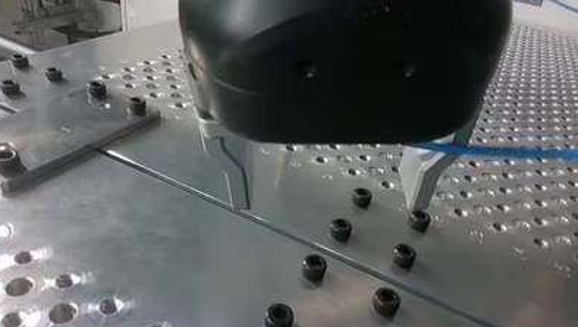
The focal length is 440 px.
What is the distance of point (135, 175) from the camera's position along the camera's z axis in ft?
0.708

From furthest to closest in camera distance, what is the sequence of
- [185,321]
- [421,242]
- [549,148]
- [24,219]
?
[549,148] → [421,242] → [24,219] → [185,321]

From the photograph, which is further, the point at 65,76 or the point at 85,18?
the point at 85,18

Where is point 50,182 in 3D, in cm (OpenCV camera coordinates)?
(-10.6, 0.9, 20.2)

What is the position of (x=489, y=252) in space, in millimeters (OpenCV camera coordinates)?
(93, 42, 206)

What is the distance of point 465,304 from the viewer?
0.176 metres

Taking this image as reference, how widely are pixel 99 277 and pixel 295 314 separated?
2.82 inches

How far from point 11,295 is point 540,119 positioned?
0.377 meters

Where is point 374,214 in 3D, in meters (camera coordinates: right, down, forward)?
(0.042, 0.025, 0.218)

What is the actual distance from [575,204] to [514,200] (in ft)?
0.130

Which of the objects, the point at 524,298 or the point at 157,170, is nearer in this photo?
the point at 524,298

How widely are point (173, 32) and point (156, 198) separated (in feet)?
0.805

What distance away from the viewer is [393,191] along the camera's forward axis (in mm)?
239

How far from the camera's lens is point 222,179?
22.4cm

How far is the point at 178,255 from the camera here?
175 millimetres

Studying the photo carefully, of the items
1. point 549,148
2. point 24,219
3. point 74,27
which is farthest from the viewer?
point 74,27

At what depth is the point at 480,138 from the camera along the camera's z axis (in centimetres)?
31.4

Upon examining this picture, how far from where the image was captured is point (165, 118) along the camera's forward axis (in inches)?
10.63

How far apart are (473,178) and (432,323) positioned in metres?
0.125

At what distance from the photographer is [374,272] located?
18.4 cm

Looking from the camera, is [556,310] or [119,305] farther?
[556,310]

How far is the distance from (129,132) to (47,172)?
0.169 ft

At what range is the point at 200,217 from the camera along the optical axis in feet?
0.644
